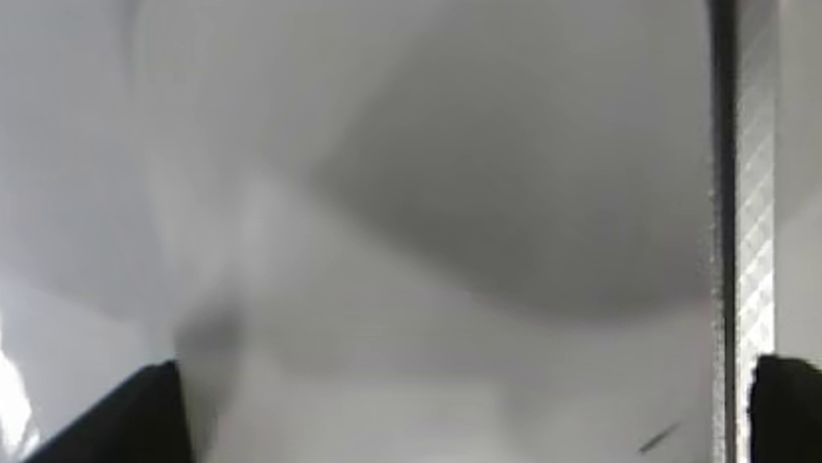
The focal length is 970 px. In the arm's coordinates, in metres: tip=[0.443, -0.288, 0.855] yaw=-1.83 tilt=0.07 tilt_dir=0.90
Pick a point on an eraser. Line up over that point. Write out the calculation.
Eraser: at (435, 277)
Spot straight below the gripper: (467, 422)
Offset right in the picture ≈ -0.003 m
Offset up in the picture ≈ 0.023 m
Picture right, in the arm's axes = (cos(yaw), sin(yaw)) = (cos(-1.83), sin(-1.83)) = (-0.256, -0.967)
Picture up, in the arm's axes = (-sin(yaw), cos(yaw)) = (0.967, -0.256)
Move = offset right * picture right + offset up * picture up = -0.003 * (-0.256, -0.967) + 0.023 * (0.967, -0.256) = (0.023, -0.003) m
Goal = tip + move = (0.443, -0.288) + (0.023, -0.003) = (0.466, -0.291) m
Length of the move = sqrt(0.023^2 + (-0.003)^2) = 0.023 m
Lined up to begin with (within 0.02 m)? 0.023 >= 0.02, so no
